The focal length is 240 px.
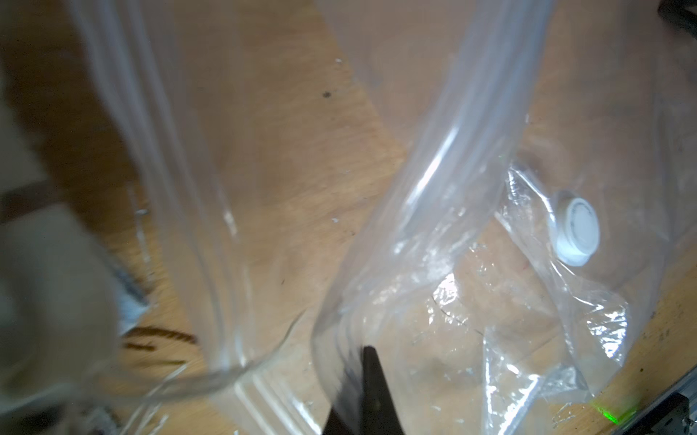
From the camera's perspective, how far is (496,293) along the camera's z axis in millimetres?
222

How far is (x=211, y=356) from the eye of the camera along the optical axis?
0.161 meters

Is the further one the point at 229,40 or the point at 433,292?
the point at 433,292

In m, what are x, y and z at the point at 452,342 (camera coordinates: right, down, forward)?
(0.089, 0.104, 0.216)

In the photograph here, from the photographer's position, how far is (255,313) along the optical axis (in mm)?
166

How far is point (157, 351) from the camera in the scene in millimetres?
151

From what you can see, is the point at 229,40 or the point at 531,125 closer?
the point at 229,40

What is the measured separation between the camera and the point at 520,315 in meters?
0.235

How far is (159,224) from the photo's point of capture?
0.467 feet

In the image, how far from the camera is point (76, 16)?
12.0 cm

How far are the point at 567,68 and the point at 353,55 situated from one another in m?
0.197

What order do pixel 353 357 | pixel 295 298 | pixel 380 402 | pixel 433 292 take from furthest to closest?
1. pixel 433 292
2. pixel 295 298
3. pixel 353 357
4. pixel 380 402

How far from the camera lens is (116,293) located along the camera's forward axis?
0.140 meters

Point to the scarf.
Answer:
(49,282)

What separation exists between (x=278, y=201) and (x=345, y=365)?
104 millimetres

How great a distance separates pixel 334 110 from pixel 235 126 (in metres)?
0.063

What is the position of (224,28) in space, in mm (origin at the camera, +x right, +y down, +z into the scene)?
(-73, -101, 139)

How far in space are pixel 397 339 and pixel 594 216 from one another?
0.757ft
